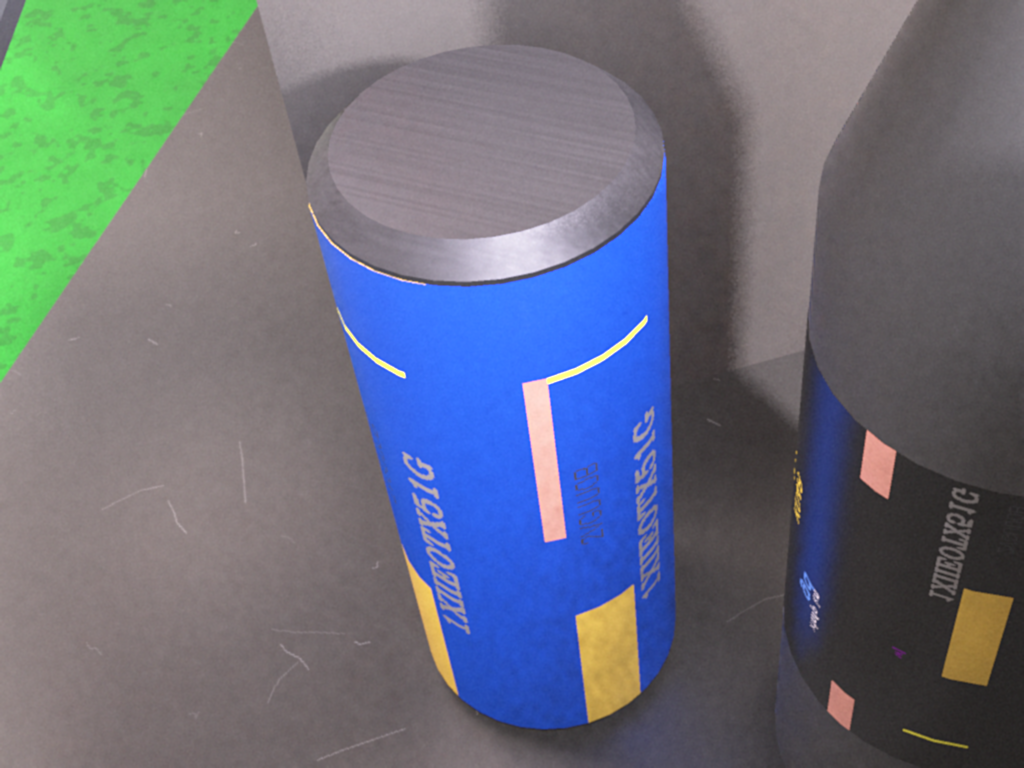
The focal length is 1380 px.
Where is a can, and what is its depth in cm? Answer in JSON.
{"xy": [514, 366], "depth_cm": 19.9}
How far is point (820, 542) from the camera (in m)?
0.210
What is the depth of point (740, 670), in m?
0.288
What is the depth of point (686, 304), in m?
0.323
